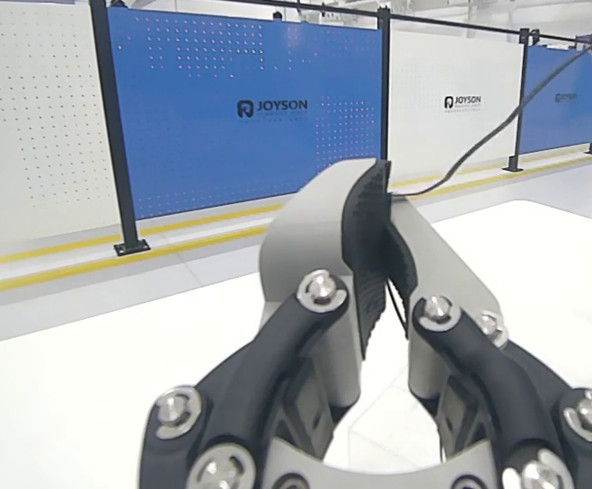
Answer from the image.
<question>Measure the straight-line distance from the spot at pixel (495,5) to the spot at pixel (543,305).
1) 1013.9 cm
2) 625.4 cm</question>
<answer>2) 625.4 cm</answer>
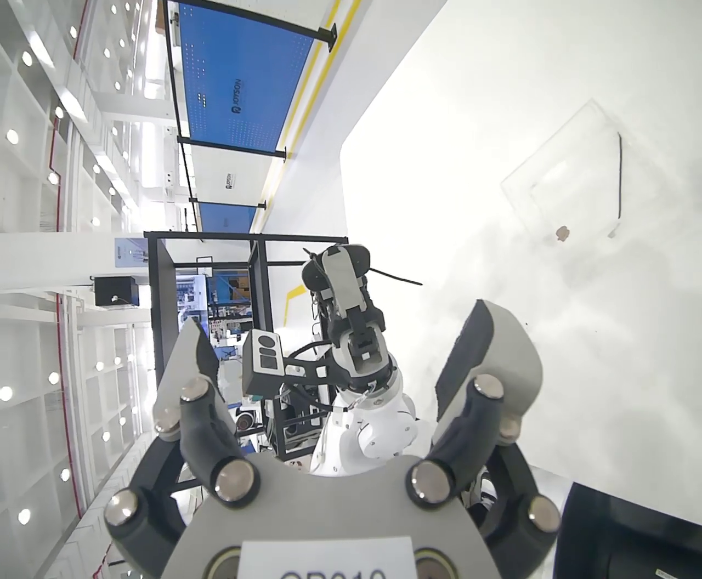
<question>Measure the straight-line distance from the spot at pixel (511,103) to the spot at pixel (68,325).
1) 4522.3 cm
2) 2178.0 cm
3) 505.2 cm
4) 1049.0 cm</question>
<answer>3) 505.2 cm</answer>
